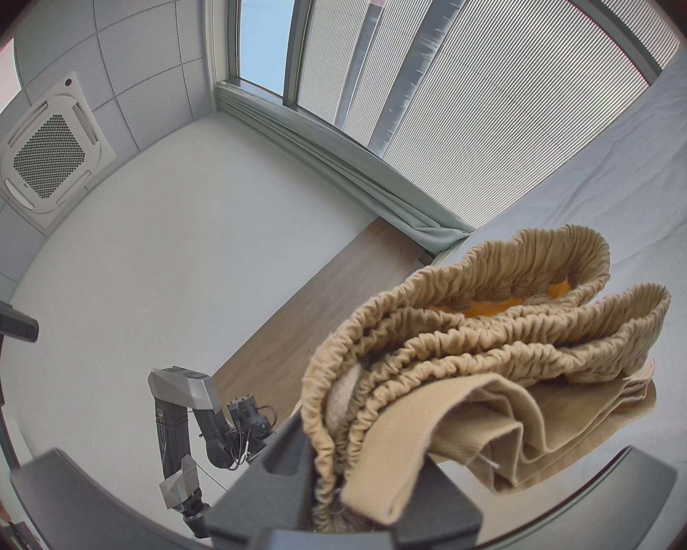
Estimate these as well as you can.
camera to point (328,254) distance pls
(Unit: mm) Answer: About 1234 mm from the camera.
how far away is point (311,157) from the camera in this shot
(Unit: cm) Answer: Close to 136.9 cm.
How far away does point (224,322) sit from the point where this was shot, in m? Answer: Its depth is about 0.957 m.
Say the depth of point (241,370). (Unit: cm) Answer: It's about 86.2 cm away.
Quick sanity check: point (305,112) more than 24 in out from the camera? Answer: Yep.
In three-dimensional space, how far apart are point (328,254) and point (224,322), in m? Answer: Close to 0.689 m.
